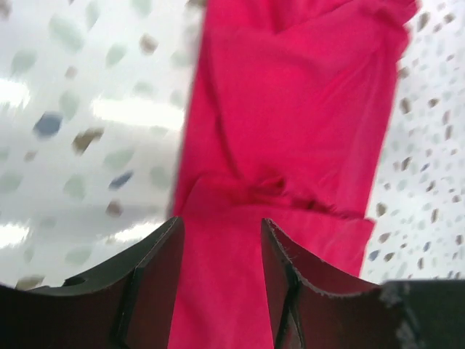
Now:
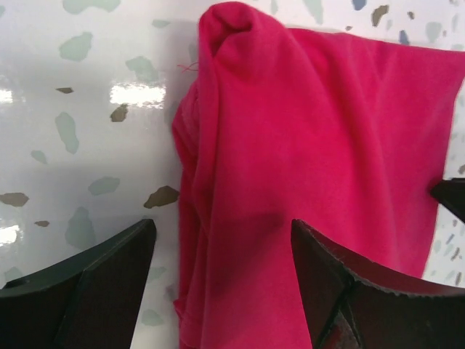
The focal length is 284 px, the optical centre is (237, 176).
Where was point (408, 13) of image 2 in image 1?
out of view
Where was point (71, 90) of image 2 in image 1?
out of view
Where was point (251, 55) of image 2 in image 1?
out of view
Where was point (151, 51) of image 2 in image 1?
out of view
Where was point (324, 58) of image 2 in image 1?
out of view
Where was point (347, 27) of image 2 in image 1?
out of view
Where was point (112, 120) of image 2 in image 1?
out of view
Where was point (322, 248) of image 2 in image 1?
on the gripper
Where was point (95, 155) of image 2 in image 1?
out of view
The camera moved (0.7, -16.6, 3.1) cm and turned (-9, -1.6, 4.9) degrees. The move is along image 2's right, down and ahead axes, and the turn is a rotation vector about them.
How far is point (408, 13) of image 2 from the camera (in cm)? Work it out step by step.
Match in image 1: out of view, so can't triangulate
Depth ≈ 21.2 cm
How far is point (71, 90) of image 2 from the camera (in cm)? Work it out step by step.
Match in image 1: out of view, so can't triangulate
Depth ≈ 12.2 cm
